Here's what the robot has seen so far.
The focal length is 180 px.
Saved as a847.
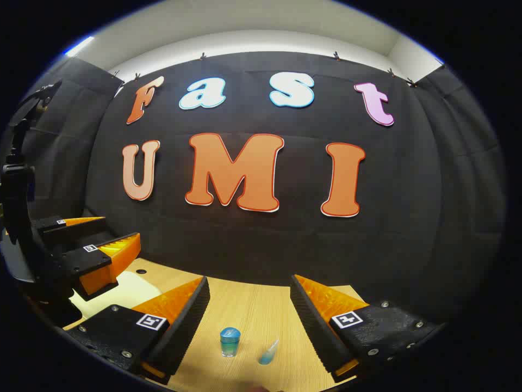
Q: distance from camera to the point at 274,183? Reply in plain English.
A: The camera is 0.577m from the point at 274,183.
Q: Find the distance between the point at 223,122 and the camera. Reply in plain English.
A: About 0.608m.
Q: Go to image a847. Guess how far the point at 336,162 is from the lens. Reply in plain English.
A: 0.572m, roughly.
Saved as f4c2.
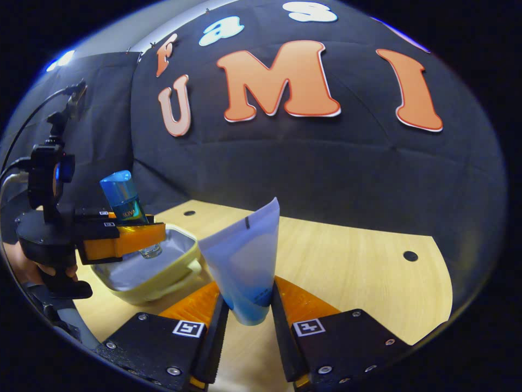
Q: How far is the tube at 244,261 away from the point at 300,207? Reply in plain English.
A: Somewhere around 0.477m.
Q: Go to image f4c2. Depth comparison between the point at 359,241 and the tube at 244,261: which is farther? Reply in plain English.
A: The point at 359,241 is farther.
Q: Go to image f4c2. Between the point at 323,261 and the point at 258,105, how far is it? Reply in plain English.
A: Best guess: 0.487m.
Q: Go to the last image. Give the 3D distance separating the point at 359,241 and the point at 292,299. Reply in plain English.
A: Just about 0.398m.
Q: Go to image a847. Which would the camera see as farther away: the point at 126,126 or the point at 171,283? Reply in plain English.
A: It would be the point at 126,126.
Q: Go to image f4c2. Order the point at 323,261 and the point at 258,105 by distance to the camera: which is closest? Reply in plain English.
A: The point at 323,261 is in front.
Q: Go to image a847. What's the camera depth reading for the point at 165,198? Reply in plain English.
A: Approximately 0.615m.
